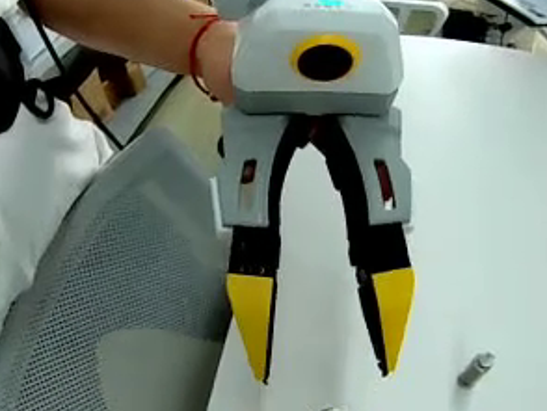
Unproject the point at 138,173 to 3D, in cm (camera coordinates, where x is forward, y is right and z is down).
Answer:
(33.4, -11.9, -2.9)

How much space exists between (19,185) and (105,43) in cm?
12.7

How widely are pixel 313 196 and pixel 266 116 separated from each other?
0.824ft

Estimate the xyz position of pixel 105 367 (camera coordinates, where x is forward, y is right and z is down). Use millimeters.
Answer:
(283, -141, 128)

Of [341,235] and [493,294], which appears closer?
[493,294]

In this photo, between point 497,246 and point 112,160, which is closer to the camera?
point 112,160

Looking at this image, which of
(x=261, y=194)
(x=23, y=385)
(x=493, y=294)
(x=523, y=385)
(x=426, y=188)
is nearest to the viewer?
(x=261, y=194)

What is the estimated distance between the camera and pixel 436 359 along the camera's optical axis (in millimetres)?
295

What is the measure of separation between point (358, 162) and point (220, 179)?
65 mm

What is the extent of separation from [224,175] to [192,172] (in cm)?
19.3

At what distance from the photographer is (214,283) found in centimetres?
38.4

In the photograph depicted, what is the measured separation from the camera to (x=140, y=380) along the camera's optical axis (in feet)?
0.993

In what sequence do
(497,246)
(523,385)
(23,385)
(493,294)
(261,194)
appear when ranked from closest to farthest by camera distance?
(261,194) → (23,385) → (523,385) → (493,294) → (497,246)

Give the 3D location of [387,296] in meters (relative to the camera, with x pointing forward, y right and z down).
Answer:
(0.164, 0.050, 0.040)

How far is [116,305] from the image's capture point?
30.5 centimetres

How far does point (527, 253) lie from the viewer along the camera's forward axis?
34.0cm

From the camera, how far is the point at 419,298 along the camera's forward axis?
33.5cm

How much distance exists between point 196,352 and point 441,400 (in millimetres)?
225

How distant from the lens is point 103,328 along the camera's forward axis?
29.2cm

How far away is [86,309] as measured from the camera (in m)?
0.285

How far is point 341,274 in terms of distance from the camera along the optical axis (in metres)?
0.365

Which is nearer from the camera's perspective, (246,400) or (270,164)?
(270,164)

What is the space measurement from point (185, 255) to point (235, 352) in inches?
3.99
